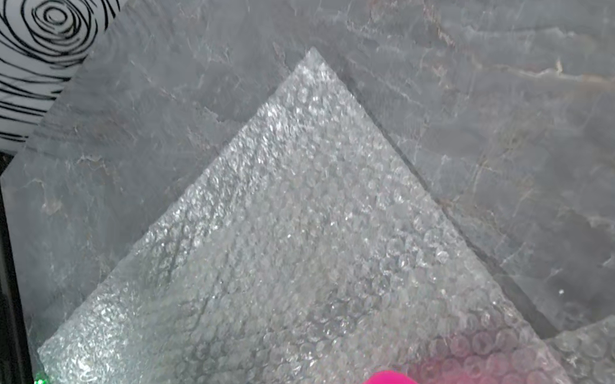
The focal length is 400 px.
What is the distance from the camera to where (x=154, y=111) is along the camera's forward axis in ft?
1.303

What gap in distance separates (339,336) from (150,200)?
0.700 feet

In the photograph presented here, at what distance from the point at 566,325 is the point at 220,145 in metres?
0.263

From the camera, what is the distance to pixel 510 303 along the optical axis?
0.165 meters

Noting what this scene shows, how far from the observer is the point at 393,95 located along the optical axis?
0.242m

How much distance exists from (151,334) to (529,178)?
275 mm

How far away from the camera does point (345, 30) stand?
0.284 m

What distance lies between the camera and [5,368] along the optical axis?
405 millimetres

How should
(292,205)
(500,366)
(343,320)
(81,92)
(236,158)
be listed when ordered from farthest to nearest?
(81,92) → (236,158) → (292,205) → (343,320) → (500,366)

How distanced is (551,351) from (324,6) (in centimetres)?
25.9

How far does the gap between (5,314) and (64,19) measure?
1.029 ft

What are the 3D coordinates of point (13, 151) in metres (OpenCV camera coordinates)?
(-0.366, -0.042, 0.616)

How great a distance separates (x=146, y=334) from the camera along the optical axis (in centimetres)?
31.3

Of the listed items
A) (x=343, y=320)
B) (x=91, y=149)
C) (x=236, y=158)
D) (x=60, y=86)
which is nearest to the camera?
(x=343, y=320)

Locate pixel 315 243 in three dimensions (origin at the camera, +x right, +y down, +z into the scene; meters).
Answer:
(0.007, 0.030, 0.244)

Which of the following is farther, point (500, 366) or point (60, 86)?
point (60, 86)

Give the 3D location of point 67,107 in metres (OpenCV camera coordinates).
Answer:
(-0.246, -0.079, 0.502)

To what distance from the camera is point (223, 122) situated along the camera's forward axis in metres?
0.333

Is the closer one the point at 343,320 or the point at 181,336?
the point at 343,320

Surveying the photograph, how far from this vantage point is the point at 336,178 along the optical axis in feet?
0.816

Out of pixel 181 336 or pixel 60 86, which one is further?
pixel 60 86

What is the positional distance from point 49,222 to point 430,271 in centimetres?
40.0

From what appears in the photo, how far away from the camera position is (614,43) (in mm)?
172
